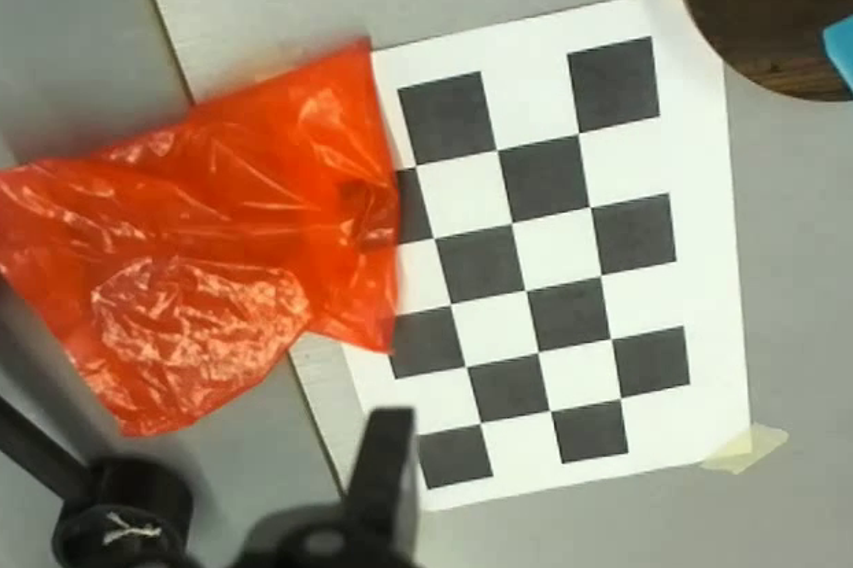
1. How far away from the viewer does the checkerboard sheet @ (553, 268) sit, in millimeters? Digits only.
522
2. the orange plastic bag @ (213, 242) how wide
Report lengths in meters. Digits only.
0.183
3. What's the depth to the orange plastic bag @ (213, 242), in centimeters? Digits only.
48.1
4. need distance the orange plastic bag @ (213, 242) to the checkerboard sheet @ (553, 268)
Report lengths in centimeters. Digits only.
17.1
